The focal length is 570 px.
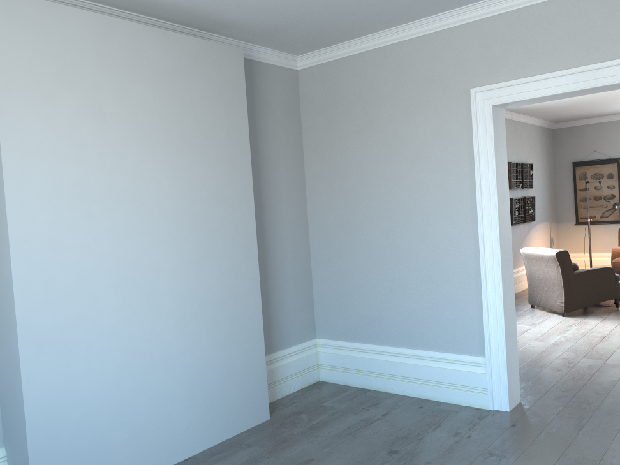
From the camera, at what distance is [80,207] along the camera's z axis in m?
2.97

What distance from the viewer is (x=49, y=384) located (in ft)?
9.23

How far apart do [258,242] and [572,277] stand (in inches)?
164

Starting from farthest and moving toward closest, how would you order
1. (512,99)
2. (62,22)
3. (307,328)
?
(307,328), (512,99), (62,22)

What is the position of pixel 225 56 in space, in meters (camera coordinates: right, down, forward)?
(-0.57, -1.18, 3.79)

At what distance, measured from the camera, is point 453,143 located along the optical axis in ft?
13.0

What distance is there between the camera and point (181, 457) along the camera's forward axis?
11.2 feet

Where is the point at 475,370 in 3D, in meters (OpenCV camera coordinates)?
(1.16, 0.97, 3.95)

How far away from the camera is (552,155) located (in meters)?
10.3

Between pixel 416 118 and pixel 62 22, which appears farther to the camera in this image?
pixel 416 118

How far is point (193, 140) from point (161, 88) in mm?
369

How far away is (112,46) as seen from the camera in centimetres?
314

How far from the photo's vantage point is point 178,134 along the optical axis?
347cm

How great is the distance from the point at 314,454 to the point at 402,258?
1.60 metres

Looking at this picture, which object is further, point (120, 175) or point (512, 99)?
point (512, 99)

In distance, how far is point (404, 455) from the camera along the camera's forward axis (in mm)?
3280

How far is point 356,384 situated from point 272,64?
8.79ft

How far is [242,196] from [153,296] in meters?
0.95

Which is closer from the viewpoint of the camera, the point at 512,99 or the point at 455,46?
the point at 512,99

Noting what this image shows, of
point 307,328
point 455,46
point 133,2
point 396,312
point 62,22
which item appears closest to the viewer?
point 62,22

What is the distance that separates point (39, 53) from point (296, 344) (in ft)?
9.44

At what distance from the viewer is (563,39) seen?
11.4ft

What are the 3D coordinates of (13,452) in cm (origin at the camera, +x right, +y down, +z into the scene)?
(-149, 110, 284)
